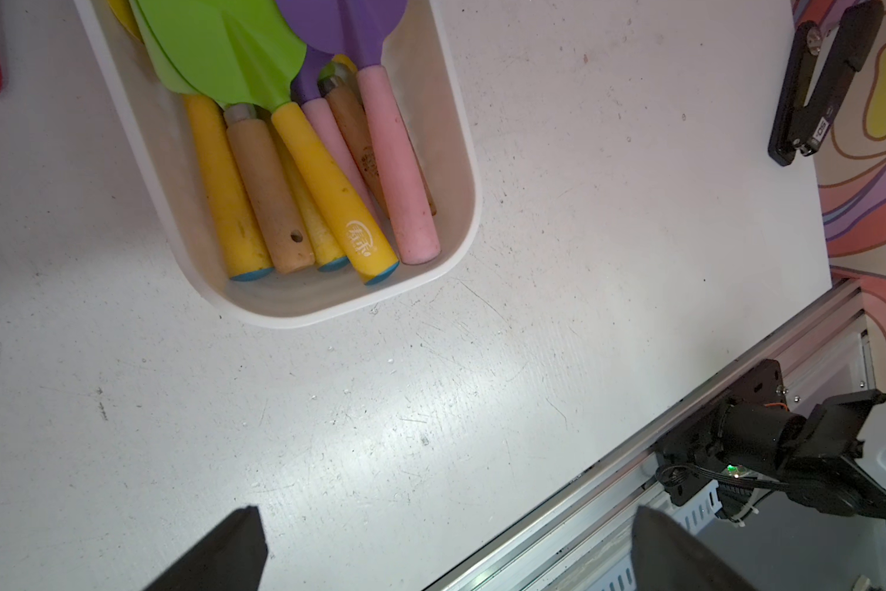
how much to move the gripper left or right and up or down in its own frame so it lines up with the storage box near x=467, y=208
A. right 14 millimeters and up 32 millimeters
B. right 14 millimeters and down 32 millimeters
A. right 14 millimeters and up 32 millimeters
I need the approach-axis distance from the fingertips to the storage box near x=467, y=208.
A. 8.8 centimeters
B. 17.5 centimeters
B. 17.5 centimeters
